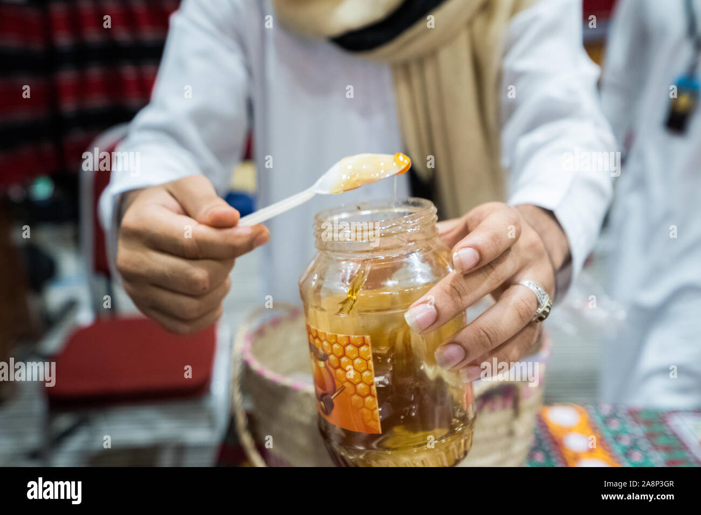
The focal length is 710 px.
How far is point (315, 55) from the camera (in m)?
0.670
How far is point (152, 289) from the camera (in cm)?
51.2
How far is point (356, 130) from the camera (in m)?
0.668
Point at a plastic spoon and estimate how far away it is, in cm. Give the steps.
Position in the image: (338, 181)
Opposite edges: (238, 222), (404, 155)
Apparent size = sqrt((404 - 238)^2 + (222 - 155)^2) = 179 px
True size ≈ 11.5 cm
Distance = focal length * true size / apparent size = 710 * 11.5 / 179 = 45.6 cm
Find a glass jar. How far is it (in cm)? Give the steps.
Position in the image: (379, 339)
Opposite edges: (362, 204), (400, 465)
Apparent size = sqrt((400 - 362)^2 + (465 - 204)^2) = 264 px
True size ≈ 16.2 cm
Distance = focal length * true size / apparent size = 710 * 16.2 / 264 = 43.6 cm
